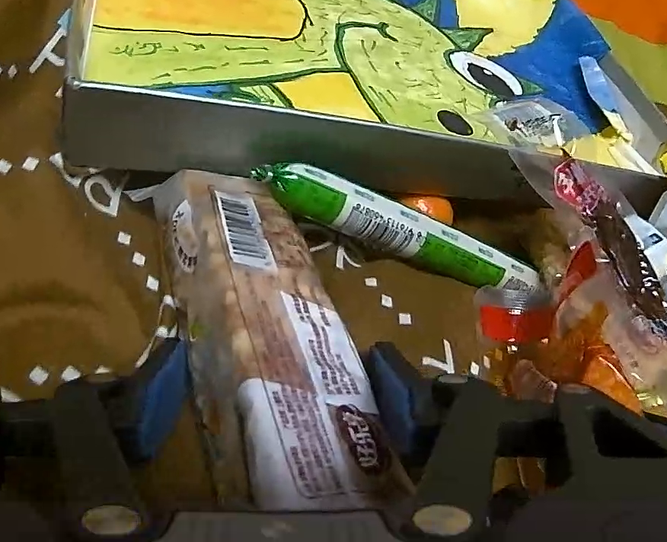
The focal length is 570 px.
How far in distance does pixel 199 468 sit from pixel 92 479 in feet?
0.216

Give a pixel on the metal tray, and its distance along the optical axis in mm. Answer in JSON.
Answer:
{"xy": [274, 141], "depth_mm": 188}

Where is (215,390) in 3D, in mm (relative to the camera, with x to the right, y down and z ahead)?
(-28, 29, 132)

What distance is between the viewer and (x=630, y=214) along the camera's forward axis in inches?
10.03

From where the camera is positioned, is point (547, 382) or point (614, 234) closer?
point (547, 382)

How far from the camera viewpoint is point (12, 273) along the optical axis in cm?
14.3

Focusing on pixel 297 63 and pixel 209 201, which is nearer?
pixel 209 201

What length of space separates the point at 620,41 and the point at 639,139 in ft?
0.506

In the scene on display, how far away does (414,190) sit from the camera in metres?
0.231

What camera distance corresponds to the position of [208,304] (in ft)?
0.480

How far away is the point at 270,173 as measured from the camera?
191mm

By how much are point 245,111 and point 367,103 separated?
0.101 meters

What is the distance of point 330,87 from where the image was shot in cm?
25.8

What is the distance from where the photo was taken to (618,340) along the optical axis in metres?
0.195

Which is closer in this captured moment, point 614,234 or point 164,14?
point 614,234

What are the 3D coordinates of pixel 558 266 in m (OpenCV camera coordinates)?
(0.093, -0.001, 0.221)

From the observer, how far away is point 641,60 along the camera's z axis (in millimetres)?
431

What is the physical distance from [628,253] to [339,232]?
120mm
